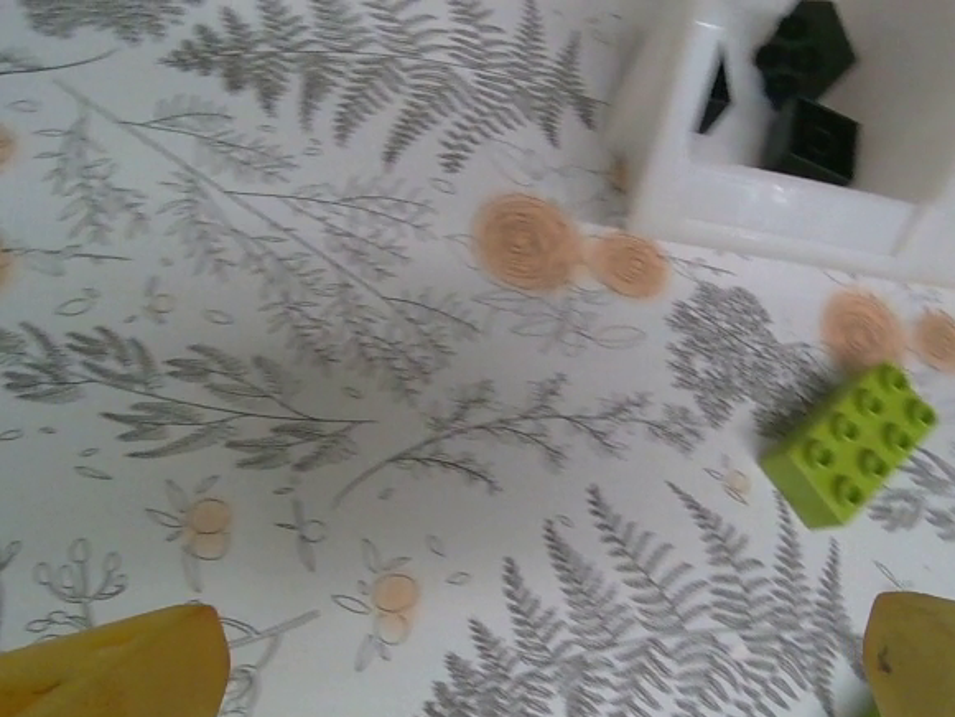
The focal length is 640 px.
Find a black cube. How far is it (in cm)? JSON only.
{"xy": [810, 144], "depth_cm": 25.6}
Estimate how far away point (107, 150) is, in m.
0.205
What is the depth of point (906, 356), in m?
0.271
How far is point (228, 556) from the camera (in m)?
0.183
